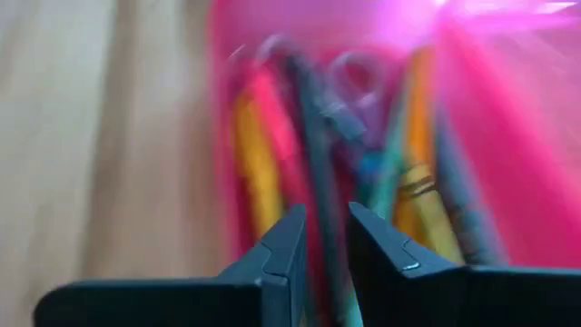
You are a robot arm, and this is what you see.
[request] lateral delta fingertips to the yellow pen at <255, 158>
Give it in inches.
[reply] 1.2 inches to the left
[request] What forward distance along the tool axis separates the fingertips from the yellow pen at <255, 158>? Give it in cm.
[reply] 3.3 centimeters
